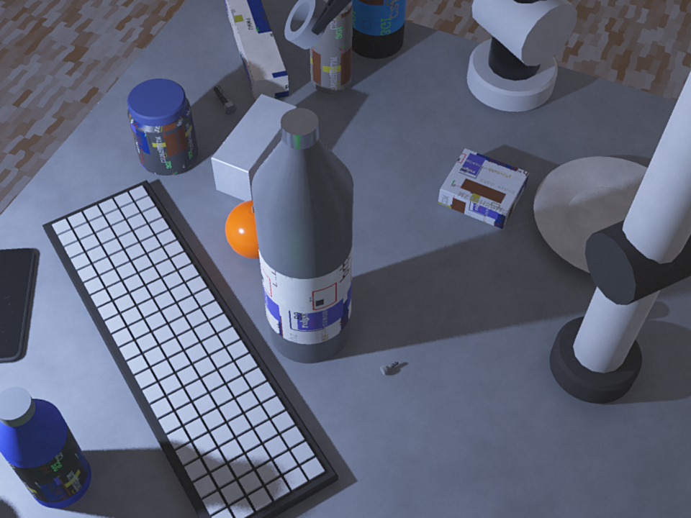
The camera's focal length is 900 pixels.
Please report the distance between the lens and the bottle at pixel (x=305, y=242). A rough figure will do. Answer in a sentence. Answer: The bottle at pixel (x=305, y=242) is at a depth of 77 centimetres.
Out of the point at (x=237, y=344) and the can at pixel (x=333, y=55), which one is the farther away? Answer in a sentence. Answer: Looking at the point at (x=237, y=344) and the can at pixel (x=333, y=55), the one further back is the can at pixel (x=333, y=55).
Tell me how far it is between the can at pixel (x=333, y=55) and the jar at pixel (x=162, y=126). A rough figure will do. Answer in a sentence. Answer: The jar at pixel (x=162, y=126) lies at a distance from the can at pixel (x=333, y=55) of about 24 centimetres.
